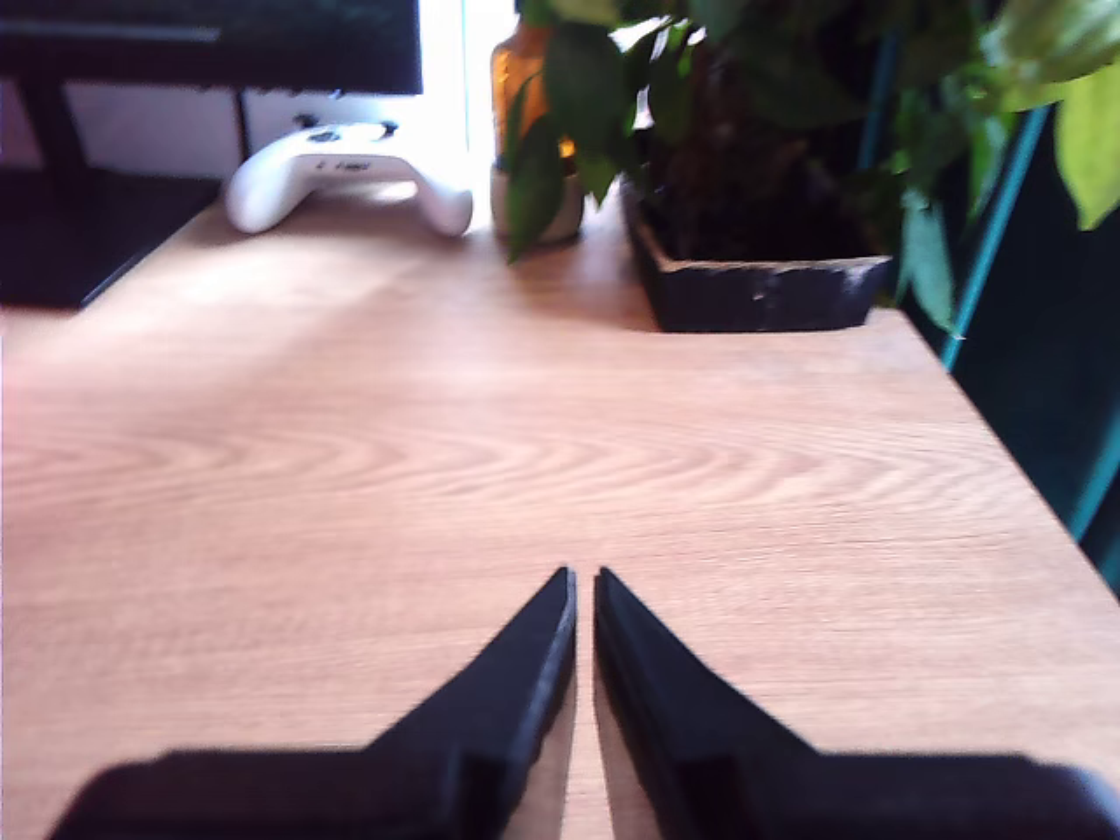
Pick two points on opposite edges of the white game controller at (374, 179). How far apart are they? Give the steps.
Real size ≈ 14.8 cm
Edges: (233, 177), (468, 181)
Size in pixels = √((468 − 233)² + (181 − 177)²) = 235 px
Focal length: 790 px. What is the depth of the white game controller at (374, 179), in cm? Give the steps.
Depth = focal length × real size ÷ size in pixels = 790 × 14.8 ÷ 235 = 49.8 cm
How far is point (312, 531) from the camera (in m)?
0.30
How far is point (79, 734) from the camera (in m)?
0.23
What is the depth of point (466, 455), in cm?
34.2
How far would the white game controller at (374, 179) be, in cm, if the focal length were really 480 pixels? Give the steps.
Depth = focal length × real size ÷ size in pixels = 480 × 14.8 ÷ 235 = 30.2 cm
